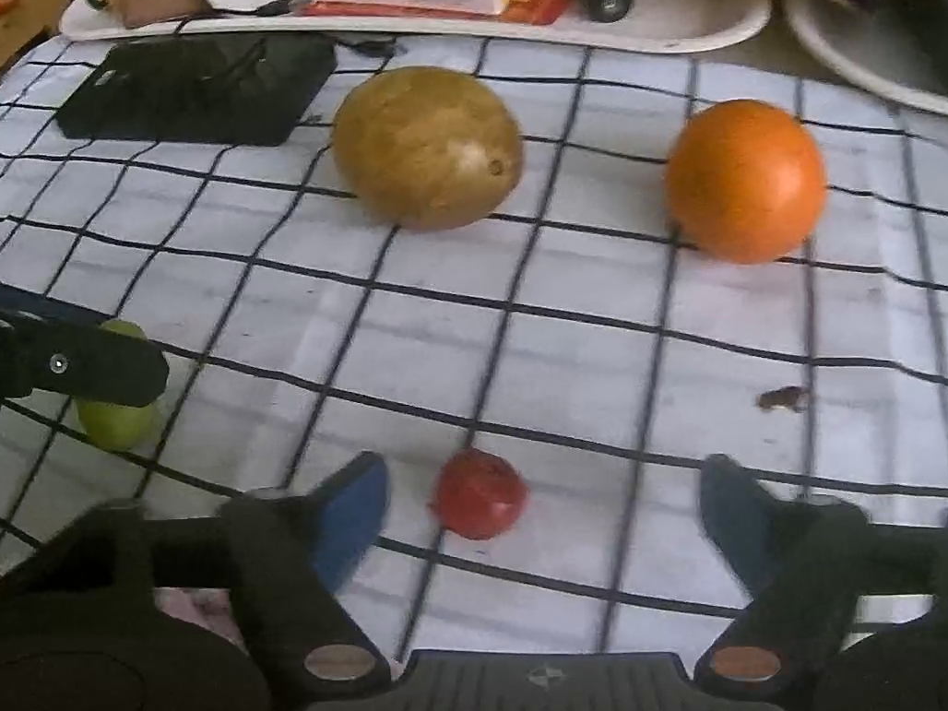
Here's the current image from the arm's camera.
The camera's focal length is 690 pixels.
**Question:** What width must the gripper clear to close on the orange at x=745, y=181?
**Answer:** It measures about 5.1 centimetres.

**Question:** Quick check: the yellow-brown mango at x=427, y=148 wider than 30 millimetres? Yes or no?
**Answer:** Yes.

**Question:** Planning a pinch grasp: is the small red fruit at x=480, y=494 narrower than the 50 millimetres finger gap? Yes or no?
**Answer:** Yes.

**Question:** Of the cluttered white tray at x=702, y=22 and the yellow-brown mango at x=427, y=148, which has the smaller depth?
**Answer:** The yellow-brown mango, I think.

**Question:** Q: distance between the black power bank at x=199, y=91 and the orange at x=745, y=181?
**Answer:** About 24.4 centimetres apart.

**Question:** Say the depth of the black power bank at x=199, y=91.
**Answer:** Approximately 28.2 centimetres.

